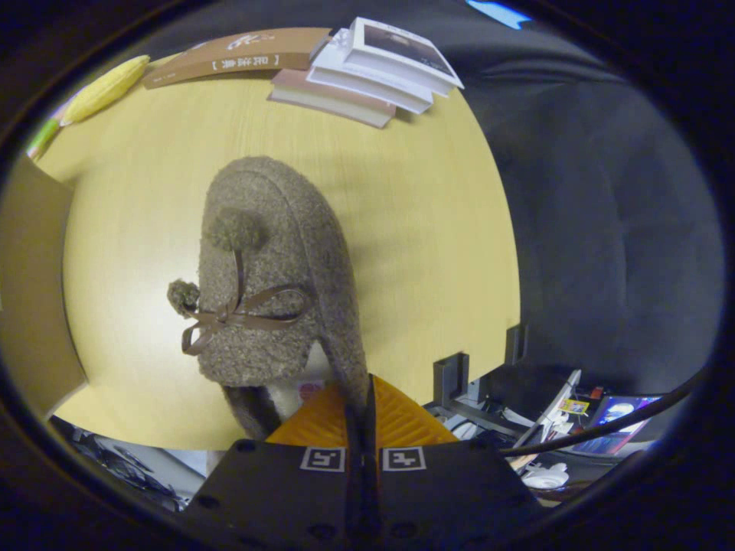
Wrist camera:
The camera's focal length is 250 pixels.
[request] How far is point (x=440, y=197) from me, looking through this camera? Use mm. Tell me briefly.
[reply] Relative to the camera, point (x=440, y=197) sits at a depth of 329 millimeters.
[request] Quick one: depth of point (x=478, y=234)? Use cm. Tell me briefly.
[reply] Relative to the camera, point (x=478, y=234) sits at a depth of 35.7 centimeters.
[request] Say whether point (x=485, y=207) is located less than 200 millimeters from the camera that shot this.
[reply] No
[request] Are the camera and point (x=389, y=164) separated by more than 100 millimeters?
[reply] Yes
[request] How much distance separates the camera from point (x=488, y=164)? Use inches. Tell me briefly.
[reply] From where the picture was taken, point (x=488, y=164) is about 15.5 inches away.
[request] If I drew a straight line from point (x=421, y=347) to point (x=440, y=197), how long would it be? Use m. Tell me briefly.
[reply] Point (x=440, y=197) lies at a distance from point (x=421, y=347) of about 0.234 meters.
